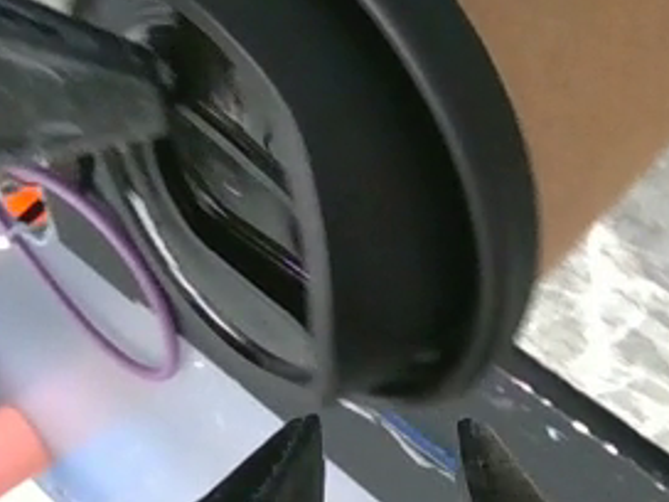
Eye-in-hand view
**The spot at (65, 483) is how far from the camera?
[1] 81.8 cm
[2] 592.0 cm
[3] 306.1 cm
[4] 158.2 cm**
1

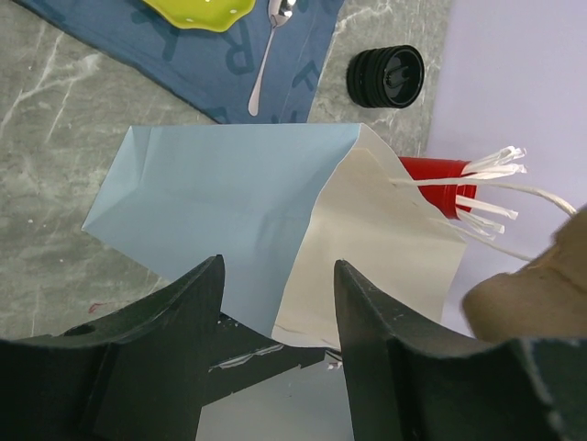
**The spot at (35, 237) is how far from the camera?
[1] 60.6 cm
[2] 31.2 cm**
2

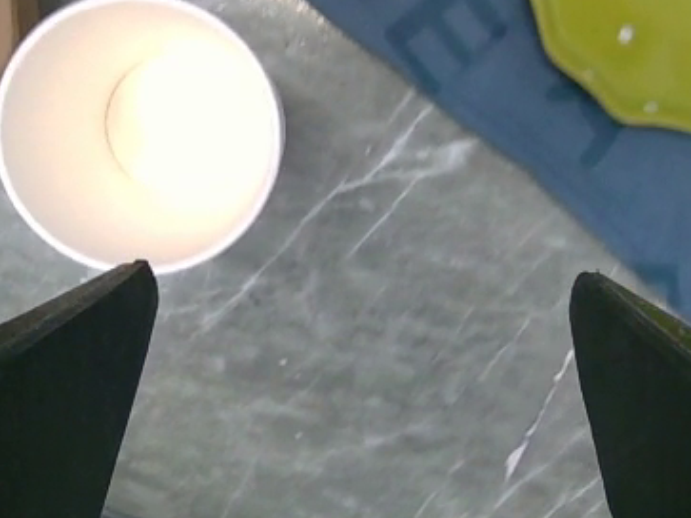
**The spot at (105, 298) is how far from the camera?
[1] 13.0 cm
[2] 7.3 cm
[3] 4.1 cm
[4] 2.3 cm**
1

